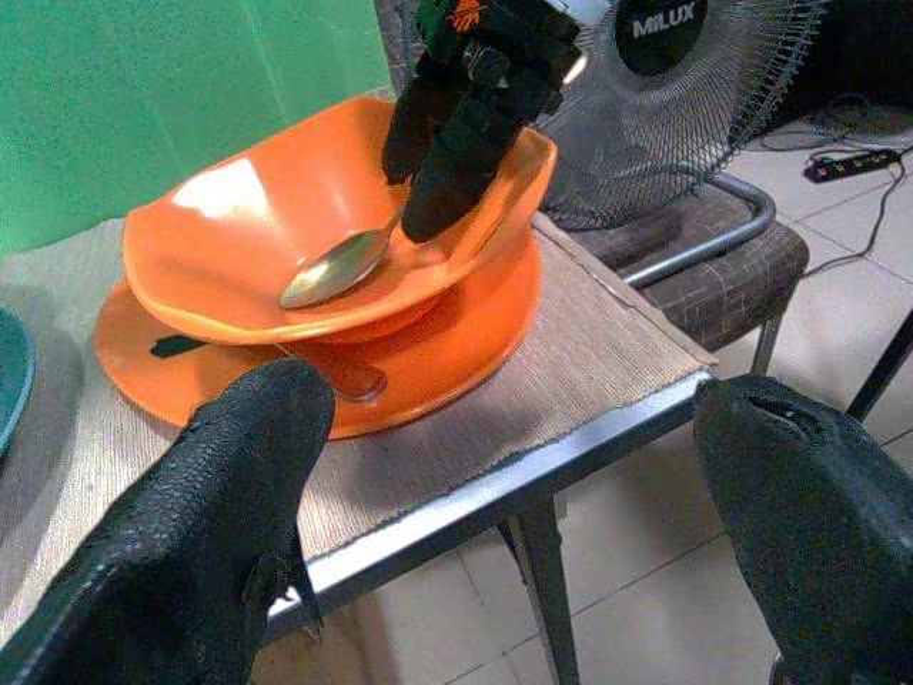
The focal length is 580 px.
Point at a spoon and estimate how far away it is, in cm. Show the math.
Position in the image: (328, 277)
Edge pixels: (281, 305), (390, 237)
Size in pixels = sqrt((390 - 281)^2 + (305 - 237)^2) = 128 px
Actual size: about 6.3 cm
Distance = focal length * actual size / size in pixels = 580 * 6.3 / 128 = 28.5 cm
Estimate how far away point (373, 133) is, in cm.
31.5
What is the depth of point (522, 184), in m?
0.233
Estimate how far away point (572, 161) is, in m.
0.623
